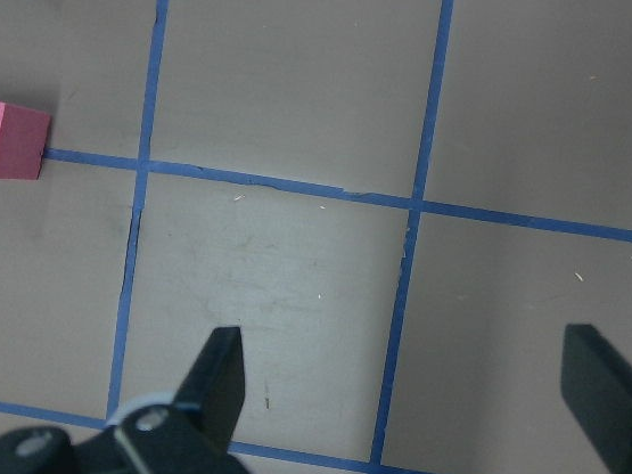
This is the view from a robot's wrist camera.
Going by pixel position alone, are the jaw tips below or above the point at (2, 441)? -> Above.
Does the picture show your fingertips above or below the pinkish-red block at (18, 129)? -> Below.
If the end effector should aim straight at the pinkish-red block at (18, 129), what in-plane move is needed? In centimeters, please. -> 29.5 cm left, 4.5 cm up.
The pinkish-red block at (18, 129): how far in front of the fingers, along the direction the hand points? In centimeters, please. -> Around 27.6 cm.
